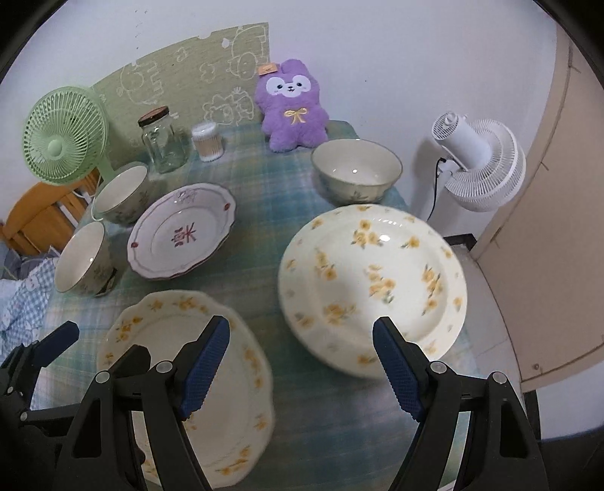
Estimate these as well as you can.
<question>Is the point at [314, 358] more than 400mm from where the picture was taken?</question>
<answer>no</answer>
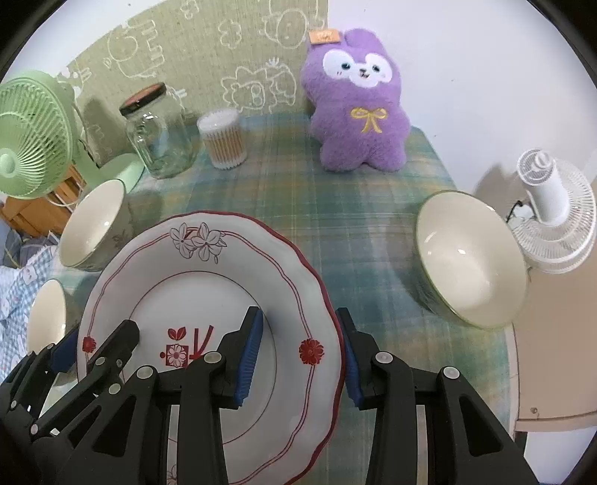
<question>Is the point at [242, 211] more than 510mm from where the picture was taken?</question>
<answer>no</answer>
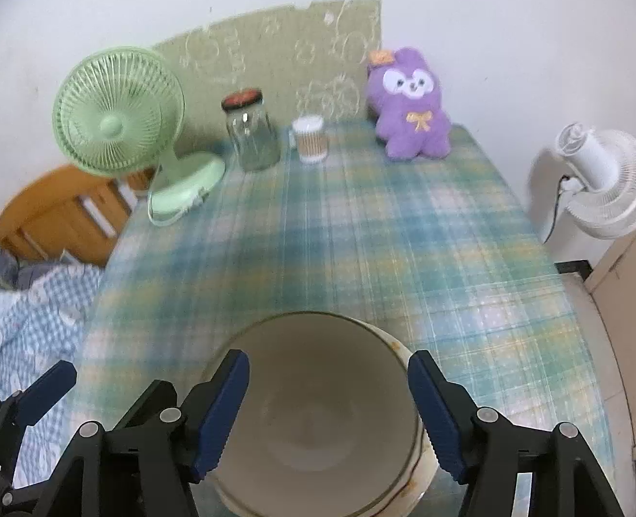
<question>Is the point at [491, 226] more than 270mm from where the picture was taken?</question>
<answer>yes</answer>
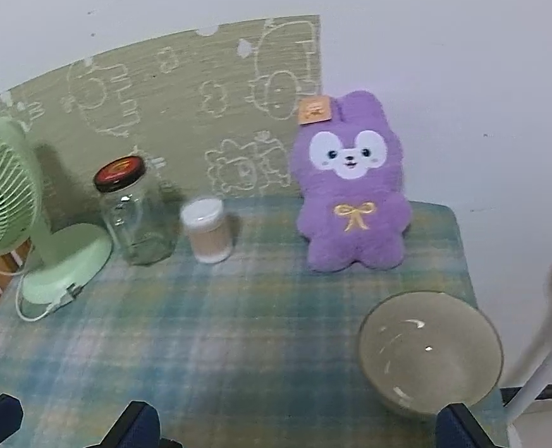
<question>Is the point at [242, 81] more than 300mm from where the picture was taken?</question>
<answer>yes</answer>
